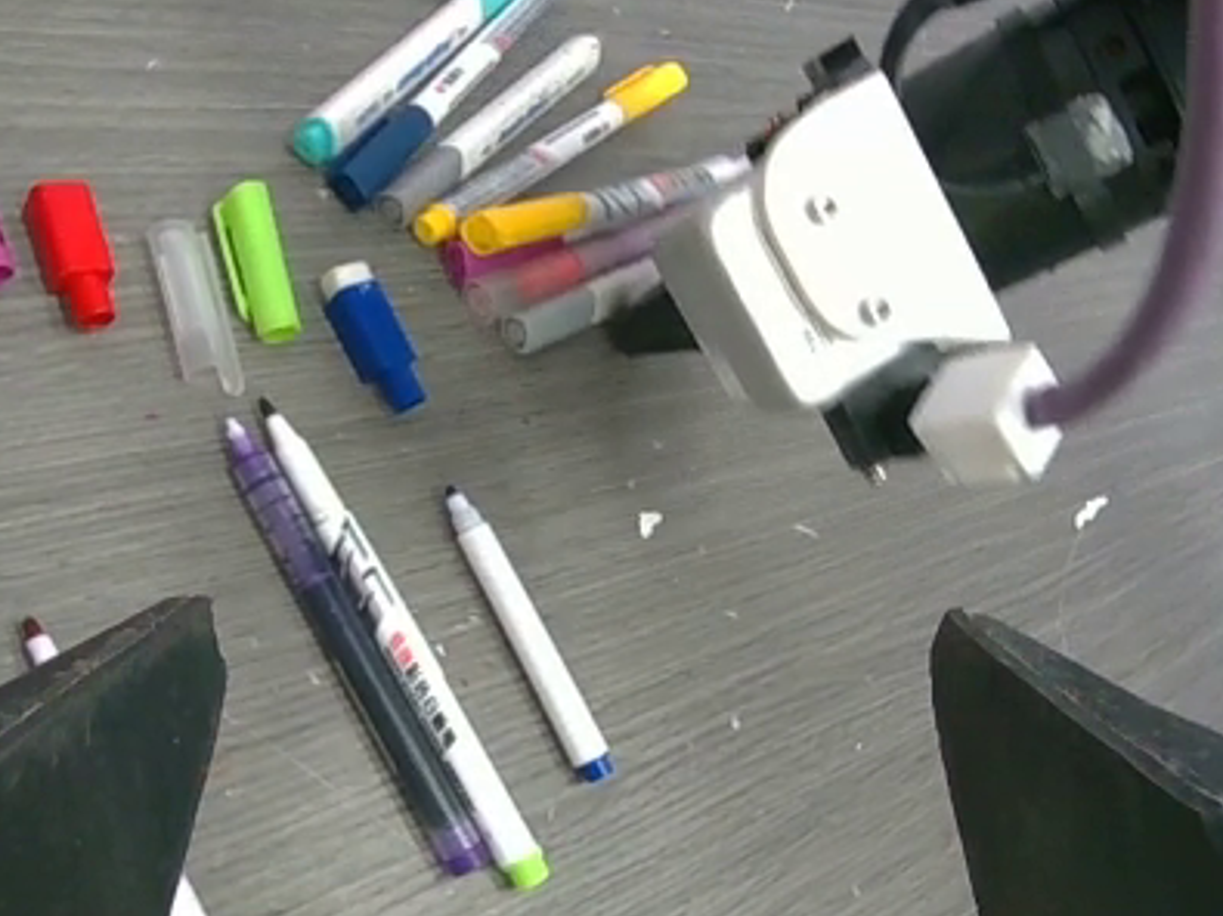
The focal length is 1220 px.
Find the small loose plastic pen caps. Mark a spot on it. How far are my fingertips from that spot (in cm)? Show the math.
Where the fingertips would meet: pixel (574, 631), depth ≈ 14.9 cm
Small loose plastic pen caps: pixel (69, 255), depth ≈ 27.2 cm
Forward = object depth - fingertip depth = 27.2 - 14.9 = 12.3 cm
Right of the fingertips ≈ -11.6 cm
Down from the fingertips ≈ -7.1 cm
Total distance = √(forward² + right² + down²) = √(12.3² + (-11.6)² + (-7.1)²) = 18.3 cm
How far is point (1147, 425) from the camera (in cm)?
55.4
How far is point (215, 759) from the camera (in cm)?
26.2
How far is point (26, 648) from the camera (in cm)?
24.7
